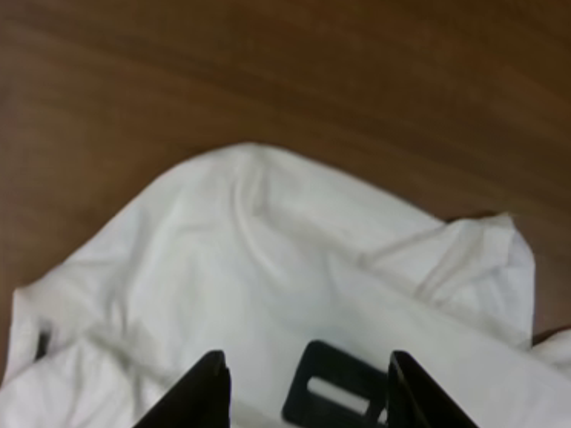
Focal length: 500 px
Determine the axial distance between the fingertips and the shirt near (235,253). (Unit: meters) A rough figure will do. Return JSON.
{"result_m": 0.16}

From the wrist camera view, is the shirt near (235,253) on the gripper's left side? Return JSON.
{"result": true}

